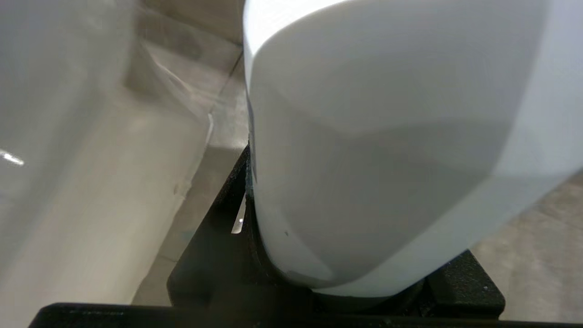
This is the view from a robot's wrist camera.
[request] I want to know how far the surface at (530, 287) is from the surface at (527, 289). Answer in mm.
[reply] 7 mm
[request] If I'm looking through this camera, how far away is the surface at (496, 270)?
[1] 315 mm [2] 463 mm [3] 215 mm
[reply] 2
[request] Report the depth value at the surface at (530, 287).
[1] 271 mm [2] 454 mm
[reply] 2
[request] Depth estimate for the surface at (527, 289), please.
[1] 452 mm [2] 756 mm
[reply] 1
